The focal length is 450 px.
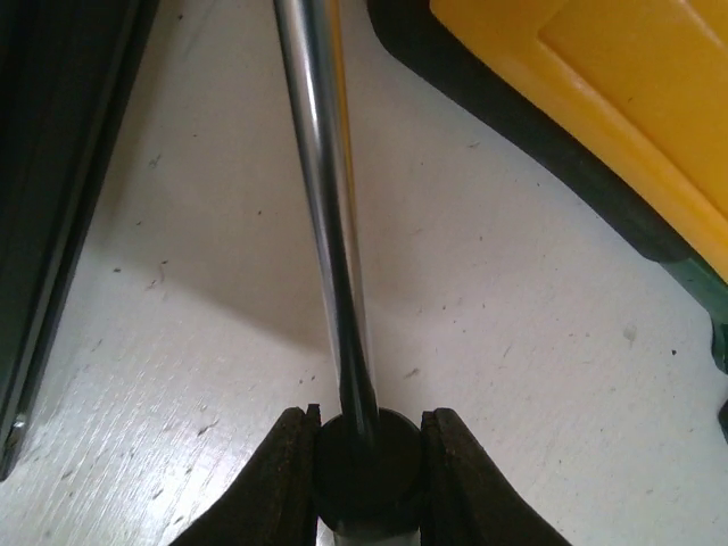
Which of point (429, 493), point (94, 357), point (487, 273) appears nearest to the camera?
point (429, 493)

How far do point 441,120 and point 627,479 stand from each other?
0.150 m

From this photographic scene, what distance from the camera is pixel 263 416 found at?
119mm

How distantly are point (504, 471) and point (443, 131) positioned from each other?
0.364 ft

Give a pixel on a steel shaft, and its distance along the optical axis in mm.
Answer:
(324,205), 62 mm

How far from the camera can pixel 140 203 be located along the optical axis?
0.097 meters

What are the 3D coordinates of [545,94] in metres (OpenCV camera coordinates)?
(0.033, -0.035, 0.083)

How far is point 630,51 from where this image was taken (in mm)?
80

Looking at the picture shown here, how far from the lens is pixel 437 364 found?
12.9cm

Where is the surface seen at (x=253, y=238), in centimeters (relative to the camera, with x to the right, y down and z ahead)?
(-2.8, -1.0, 10.6)

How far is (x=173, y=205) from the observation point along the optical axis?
9.9cm

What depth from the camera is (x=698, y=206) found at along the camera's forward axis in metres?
0.094

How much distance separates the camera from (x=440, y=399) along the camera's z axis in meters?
0.133

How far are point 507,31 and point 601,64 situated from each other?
0.019 metres

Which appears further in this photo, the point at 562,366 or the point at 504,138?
the point at 562,366

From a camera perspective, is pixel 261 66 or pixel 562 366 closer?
pixel 261 66

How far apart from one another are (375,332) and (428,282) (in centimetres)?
2.0

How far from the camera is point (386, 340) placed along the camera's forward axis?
12.2 cm
